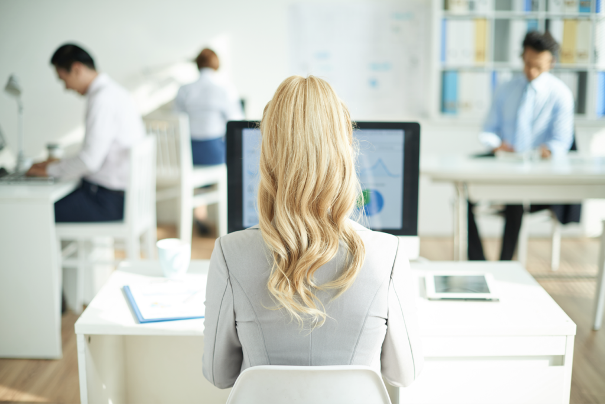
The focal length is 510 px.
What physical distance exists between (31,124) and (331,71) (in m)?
2.33

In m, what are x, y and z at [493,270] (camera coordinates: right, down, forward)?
(0.54, 0.19, 1.44)

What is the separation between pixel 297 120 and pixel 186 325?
1.79ft

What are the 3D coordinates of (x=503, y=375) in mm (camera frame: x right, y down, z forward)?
(437, 376, 1112)

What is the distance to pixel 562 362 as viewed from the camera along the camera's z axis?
1115 mm

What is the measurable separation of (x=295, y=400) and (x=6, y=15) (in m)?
4.09

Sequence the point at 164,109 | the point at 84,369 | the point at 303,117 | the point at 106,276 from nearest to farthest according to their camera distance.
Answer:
the point at 303,117 < the point at 84,369 < the point at 106,276 < the point at 164,109

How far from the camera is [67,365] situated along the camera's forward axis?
207 cm

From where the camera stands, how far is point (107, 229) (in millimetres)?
2330

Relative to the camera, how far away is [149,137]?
8.59 ft

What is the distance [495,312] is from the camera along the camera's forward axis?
3.84 feet

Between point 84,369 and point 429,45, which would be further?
point 429,45

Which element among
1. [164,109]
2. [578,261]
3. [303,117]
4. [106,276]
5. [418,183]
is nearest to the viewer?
[303,117]

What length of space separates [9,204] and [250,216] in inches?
47.9

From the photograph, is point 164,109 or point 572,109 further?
point 164,109

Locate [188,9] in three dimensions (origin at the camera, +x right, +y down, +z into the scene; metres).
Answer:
(-0.85, -1.43, 3.81)

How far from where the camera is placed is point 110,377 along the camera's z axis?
1.35m

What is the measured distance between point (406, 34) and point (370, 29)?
276 mm

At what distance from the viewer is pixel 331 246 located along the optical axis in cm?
85

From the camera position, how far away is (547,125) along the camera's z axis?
9.73 feet

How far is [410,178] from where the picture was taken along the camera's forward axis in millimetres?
1372

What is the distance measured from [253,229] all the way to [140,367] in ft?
2.84

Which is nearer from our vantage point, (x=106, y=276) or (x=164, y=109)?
(x=106, y=276)
